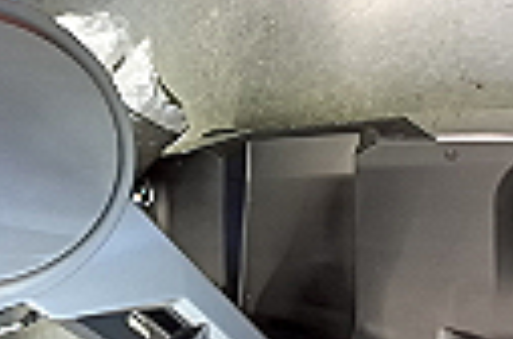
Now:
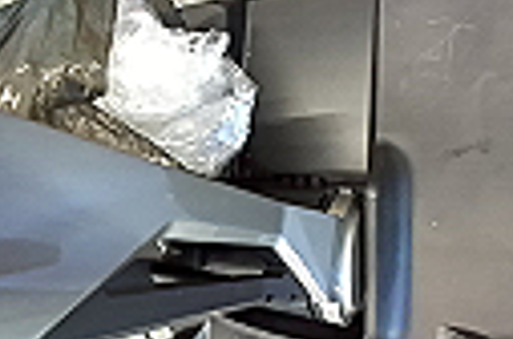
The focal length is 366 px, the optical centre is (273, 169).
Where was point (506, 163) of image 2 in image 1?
out of view
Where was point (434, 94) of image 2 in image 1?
[405, 295]
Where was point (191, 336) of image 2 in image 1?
on the gripper
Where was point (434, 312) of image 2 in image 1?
out of view
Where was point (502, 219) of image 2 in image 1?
out of view
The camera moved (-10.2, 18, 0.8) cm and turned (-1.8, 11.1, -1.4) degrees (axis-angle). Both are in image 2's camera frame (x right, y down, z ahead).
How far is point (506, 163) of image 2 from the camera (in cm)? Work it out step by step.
Match in image 1: out of view, so can't triangulate
Depth by eye ≈ 32.6 cm
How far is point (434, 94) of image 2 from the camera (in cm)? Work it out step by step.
Match in image 1: (405, 295)
Lens distortion: small
Without the rotation = (405, 295) rotated by (1.8, -11.1, 1.4) degrees = (326, 279)
Shift in y = 279 - 94 = 185 px
Pixels from centre = 279 - 169 = 110 px
Depth = (focal length * move down - pixels from centre * move ahead) / shift = (366 * 18 - 110 * 0.8) / 185 = (6588 - 88) / 185 = 6500 / 185 = 35.1 cm
